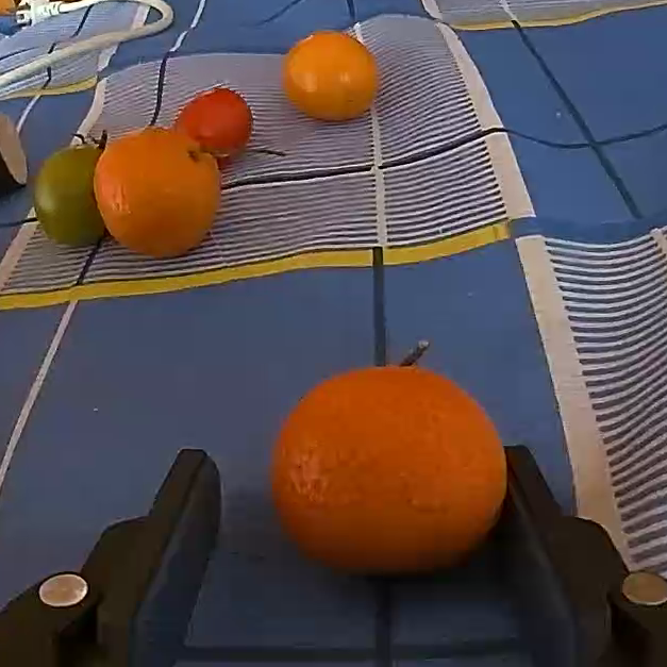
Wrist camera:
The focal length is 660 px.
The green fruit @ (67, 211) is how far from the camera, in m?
approximately 0.196m
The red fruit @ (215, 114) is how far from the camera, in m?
approximately 0.221m
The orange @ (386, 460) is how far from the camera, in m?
approximately 0.097m
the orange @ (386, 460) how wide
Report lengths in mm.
approximately 38mm
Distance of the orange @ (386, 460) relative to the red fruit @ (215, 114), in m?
approximately 0.160m
